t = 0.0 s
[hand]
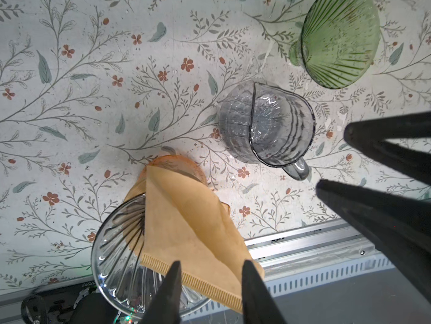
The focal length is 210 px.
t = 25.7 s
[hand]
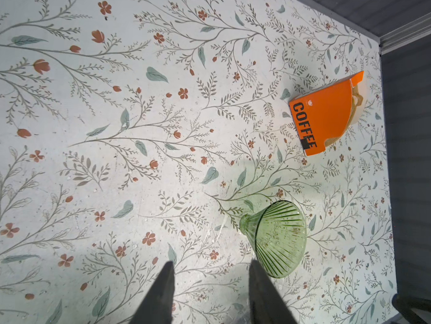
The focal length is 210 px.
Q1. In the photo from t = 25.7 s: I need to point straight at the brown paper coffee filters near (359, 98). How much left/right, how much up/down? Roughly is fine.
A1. Right: 25 cm, up: 1 cm.

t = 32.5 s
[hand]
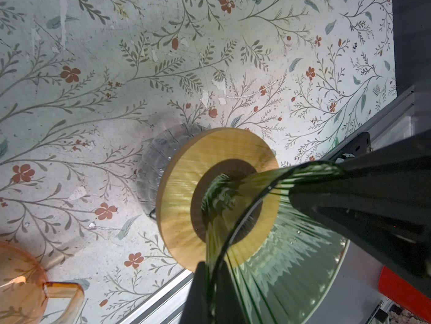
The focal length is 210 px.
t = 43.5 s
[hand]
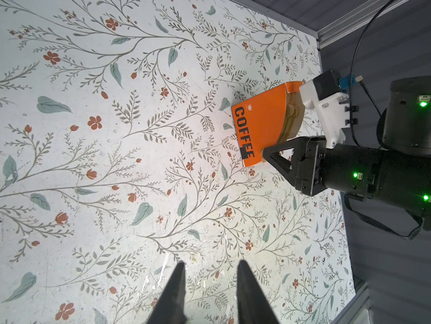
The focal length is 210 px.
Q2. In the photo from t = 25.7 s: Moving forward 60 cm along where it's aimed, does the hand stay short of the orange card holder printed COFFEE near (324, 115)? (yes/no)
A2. No.

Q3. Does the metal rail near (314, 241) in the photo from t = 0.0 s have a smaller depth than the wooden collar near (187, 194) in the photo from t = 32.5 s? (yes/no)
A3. No.

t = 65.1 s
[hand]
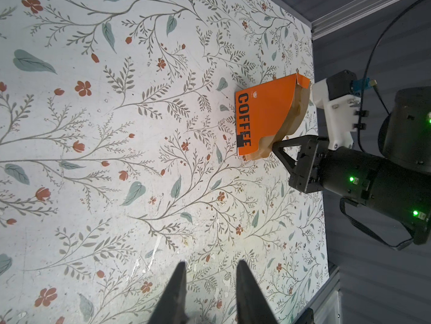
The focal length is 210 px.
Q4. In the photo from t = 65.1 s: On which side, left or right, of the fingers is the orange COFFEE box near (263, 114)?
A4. Right.

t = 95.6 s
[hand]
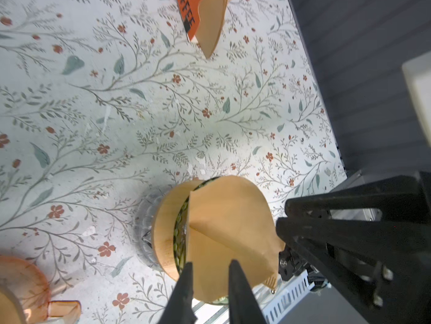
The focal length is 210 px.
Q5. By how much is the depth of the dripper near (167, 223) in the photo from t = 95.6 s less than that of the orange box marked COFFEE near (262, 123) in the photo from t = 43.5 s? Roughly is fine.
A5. 14 cm.

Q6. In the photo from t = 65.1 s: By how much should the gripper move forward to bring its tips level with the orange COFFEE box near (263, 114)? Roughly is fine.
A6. 27 cm.

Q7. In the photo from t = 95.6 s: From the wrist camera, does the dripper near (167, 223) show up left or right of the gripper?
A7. Left.

